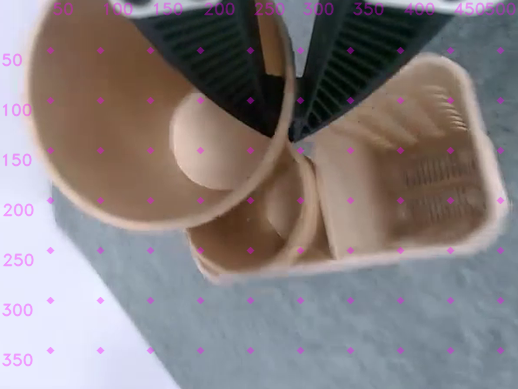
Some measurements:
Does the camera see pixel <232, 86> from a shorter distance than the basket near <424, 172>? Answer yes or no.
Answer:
yes
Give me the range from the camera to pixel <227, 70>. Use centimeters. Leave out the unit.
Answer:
9.9
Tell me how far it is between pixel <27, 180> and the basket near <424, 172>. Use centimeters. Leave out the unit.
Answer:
51.8
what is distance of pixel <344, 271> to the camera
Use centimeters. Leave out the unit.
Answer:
33.8
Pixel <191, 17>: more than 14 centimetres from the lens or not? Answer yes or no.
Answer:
no
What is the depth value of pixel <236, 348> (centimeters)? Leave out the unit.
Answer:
40.2
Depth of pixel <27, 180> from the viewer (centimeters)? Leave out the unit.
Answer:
55.1
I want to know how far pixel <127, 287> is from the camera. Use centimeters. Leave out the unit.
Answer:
49.7
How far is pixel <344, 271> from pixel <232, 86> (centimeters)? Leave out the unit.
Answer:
26.3
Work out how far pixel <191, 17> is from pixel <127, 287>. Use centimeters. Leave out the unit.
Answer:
46.9
